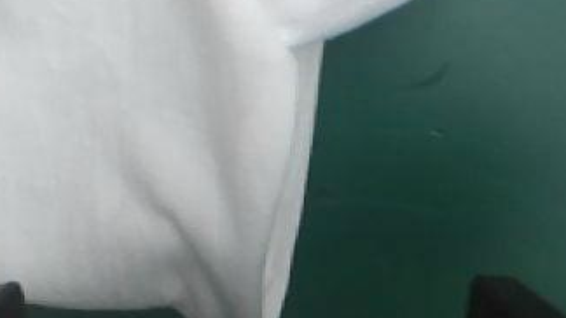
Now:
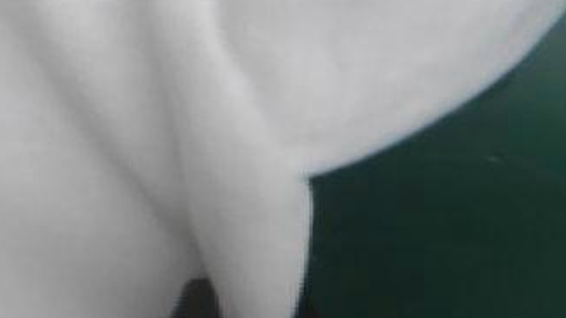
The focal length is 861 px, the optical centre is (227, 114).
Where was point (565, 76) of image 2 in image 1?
[467, 75]
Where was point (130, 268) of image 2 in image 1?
[138, 229]
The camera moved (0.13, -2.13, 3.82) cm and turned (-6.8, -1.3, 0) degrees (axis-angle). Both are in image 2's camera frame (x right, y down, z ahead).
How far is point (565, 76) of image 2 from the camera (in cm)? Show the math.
Same point in image 1: (467, 75)
Lens distortion: small
With the camera's turn undone = (467, 75) rotated by (6.8, 1.3, 0) degrees = (491, -29)
Disparity in y = -29 - 76 = -105 px
Pixels from centre = -29 - 114 = -143 px
Depth = (focal length * move down - pixels from centre * move ahead) / disparity = (861 * (-2.13) - (-143) * 3.82) / (-105) = (-1833.93 - (-546.26)) / (-105) = -1287.67 / (-105) = 12.3 cm
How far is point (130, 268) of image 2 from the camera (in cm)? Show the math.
Same point in image 1: (138, 229)
Lens distortion: small
With the camera's turn undone = (138, 229) rotated by (6.8, 1.3, 0) degrees = (158, 126)
Disparity in y = 126 - 268 = -142 px
Pixels from centre = 126 - 114 = 12 px
Depth = (focal length * move down - pixels from centre * move ahead) / disparity = (861 * (-2.13) - 12 * 3.82) / (-142) = (-1833.93 - 45.84) / (-142) = -1879.77 / (-142) = 13.2 cm
